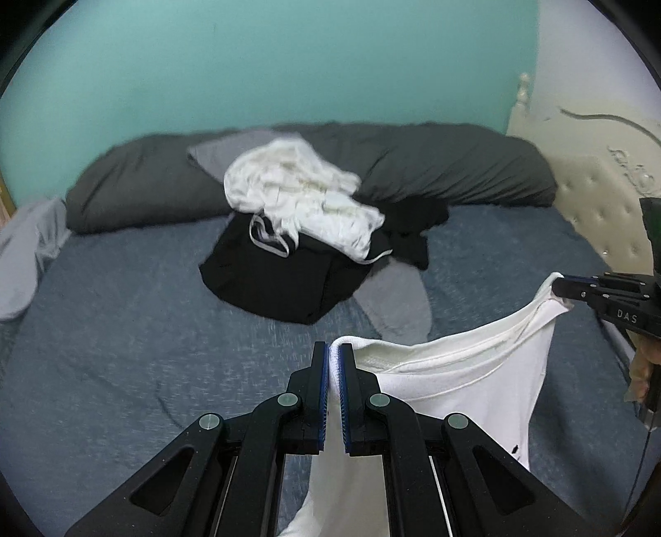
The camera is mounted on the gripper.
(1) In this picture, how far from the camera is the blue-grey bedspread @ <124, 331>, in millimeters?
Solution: Depth: 351mm.
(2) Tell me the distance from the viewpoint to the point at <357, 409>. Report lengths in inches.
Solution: Its depth is about 3in.
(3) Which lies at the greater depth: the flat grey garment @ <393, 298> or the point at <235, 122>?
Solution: The point at <235, 122>, it's more distant.
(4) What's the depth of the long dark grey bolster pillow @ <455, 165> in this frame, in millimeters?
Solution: I'd estimate 623mm.
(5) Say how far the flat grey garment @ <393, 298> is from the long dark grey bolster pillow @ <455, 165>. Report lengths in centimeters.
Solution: Somewhere around 48cm.
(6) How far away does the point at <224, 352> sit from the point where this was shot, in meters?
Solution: 0.35m or so.
